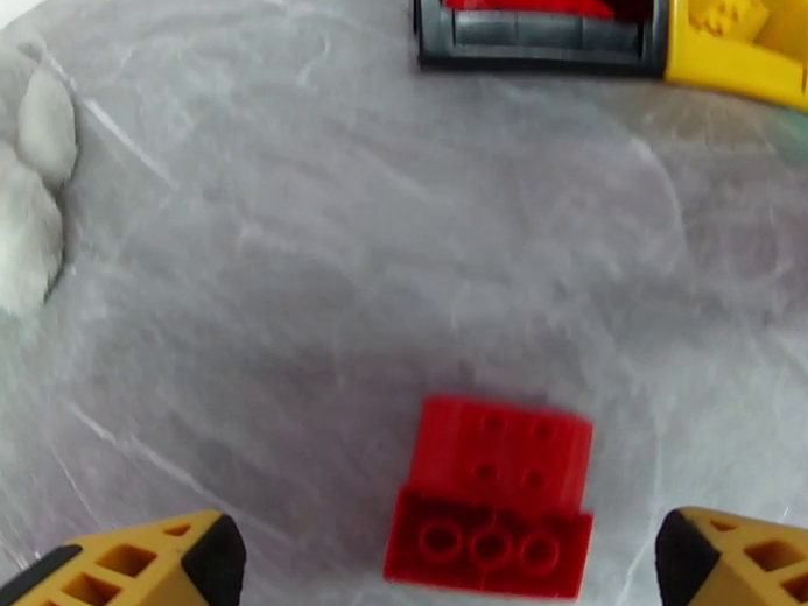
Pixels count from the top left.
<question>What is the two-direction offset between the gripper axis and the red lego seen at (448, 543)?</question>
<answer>You'd move 0.4 cm to the left and 4.8 cm down.</answer>
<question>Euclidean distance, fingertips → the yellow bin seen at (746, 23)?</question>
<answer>32.1 cm away.</answer>
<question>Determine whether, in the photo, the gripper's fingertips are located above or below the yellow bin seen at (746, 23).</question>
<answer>The gripper's fingertips appear below the yellow bin seen at (746, 23) in the photo.</answer>
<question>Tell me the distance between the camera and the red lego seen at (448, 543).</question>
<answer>That's 14.2 cm.</answer>
